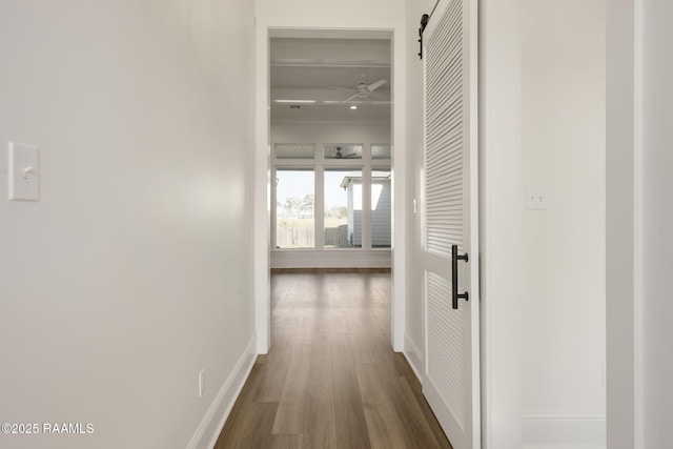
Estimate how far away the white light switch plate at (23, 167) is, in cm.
73.8
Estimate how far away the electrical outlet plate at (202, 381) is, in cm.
182.2
